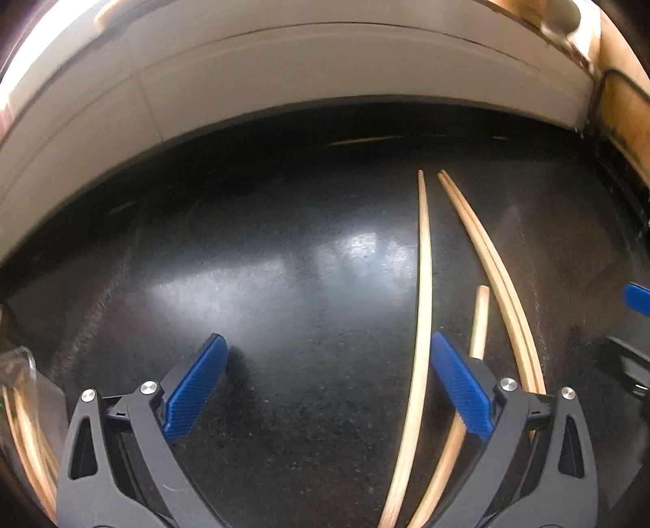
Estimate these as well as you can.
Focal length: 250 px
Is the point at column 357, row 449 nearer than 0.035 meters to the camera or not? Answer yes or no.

no

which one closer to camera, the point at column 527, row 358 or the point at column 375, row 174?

the point at column 527, row 358

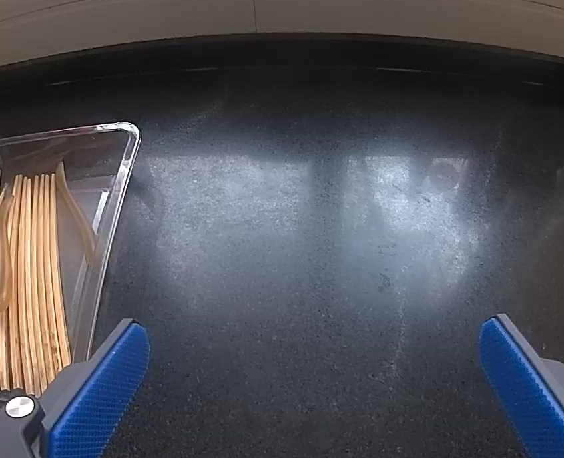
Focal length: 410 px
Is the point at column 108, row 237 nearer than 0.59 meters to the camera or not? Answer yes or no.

yes

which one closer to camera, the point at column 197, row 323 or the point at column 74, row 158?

the point at column 197, row 323

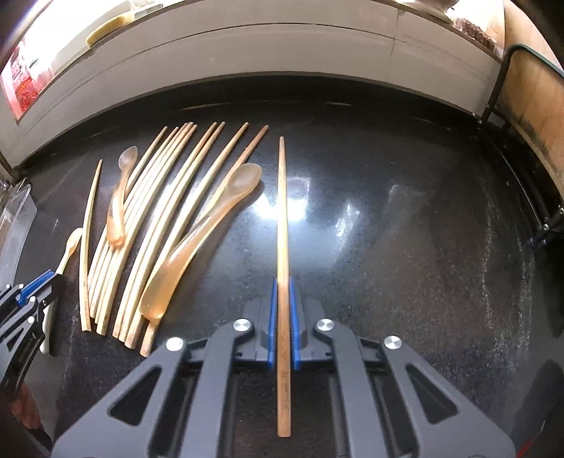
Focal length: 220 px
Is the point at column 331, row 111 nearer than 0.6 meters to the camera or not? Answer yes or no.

yes

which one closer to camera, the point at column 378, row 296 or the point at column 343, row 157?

the point at column 378, row 296

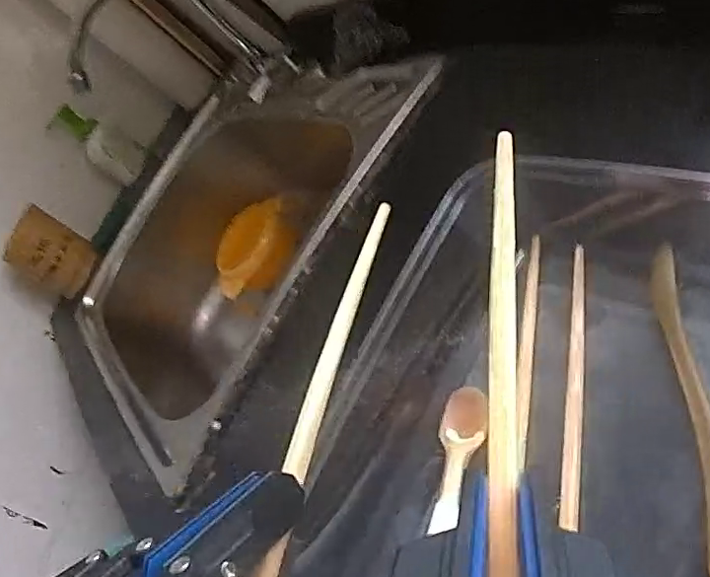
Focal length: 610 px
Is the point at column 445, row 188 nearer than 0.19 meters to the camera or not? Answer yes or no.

no

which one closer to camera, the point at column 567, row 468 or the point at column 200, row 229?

the point at column 567, row 468

